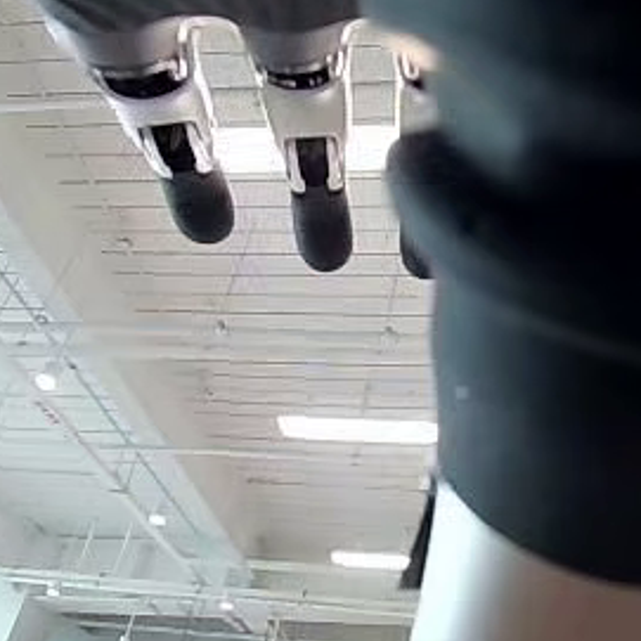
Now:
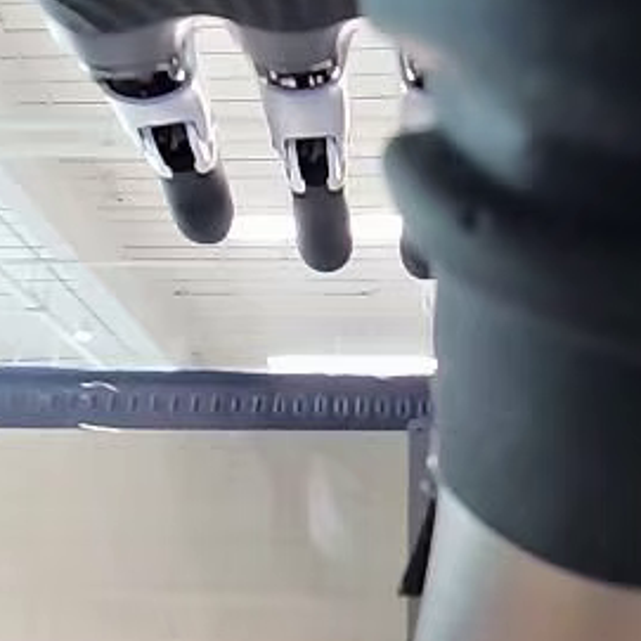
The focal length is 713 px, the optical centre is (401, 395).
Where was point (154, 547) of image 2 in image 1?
out of view
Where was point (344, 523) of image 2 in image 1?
out of view
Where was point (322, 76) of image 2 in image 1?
on the gripper
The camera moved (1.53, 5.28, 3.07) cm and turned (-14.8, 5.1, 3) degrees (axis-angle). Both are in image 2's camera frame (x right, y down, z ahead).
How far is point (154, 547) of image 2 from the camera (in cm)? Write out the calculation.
Match in image 1: out of view, so can't triangulate
Depth ≈ 12.5 cm
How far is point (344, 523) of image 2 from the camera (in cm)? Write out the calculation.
Match in image 1: out of view, so can't triangulate
Depth ≈ 12.0 cm
